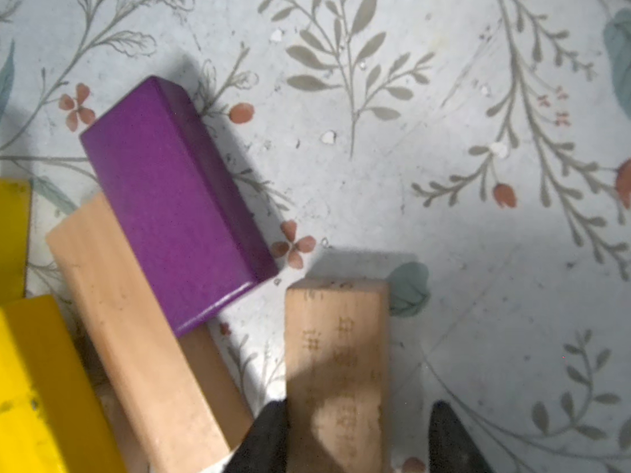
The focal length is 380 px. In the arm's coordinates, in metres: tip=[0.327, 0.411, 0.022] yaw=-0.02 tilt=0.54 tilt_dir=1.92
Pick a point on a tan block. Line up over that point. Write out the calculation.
Tan block: at (338, 331)
Spot straight below the gripper: (363, 424)
Error right in the image ≈ -0.004 m
Error up in the image ≈ 0.024 m
Image right, in the arm's axes = (cos(yaw), sin(yaw)) = (cos(-0.02), sin(-0.02)) = (1.000, -0.020)
Image up, in the arm's axes = (-sin(yaw), cos(yaw)) = (0.020, 1.000)
Move = error right × image right + error up × image up = -0.004 × (1.000, -0.020) + 0.024 × (0.020, 1.000) = (-0.004, 0.024) m
Target = tip + move = (0.327, 0.411) + (-0.004, 0.024) = (0.323, 0.435) m
Distance to move = √((-0.004)² + 0.024²) = 0.024 m
Lined up already (within 0.02 m)? 0.024 ≥ 0.02, so no
